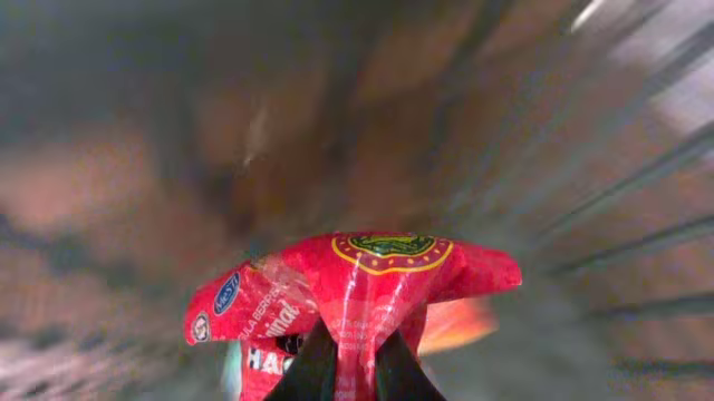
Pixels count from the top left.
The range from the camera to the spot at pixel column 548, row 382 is 25.5 cm.
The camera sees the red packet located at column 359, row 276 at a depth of 8.5 cm.
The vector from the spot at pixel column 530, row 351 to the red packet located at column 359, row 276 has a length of 23.4 cm.
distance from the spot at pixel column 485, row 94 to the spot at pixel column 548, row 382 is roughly 25.1 cm
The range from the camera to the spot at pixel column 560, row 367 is 26.0 cm.
